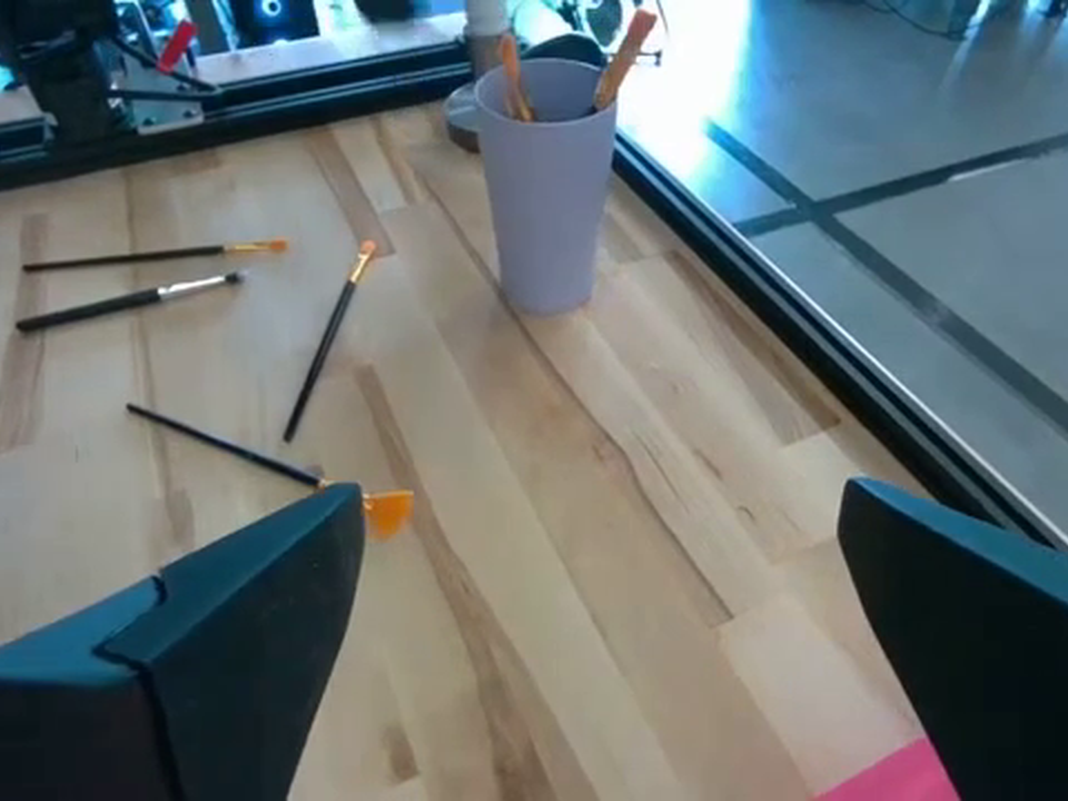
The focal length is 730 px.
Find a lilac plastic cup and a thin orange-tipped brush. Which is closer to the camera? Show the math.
Lilac plastic cup: at (548, 154), depth: about 36.4 cm
Thin orange-tipped brush: at (272, 245), depth: about 49.8 cm
Compare the depths: 36.4 < 49.8
Closer to the camera: lilac plastic cup
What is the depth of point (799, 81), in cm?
259.5
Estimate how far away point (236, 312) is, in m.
0.45
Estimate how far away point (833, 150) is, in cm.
226.7
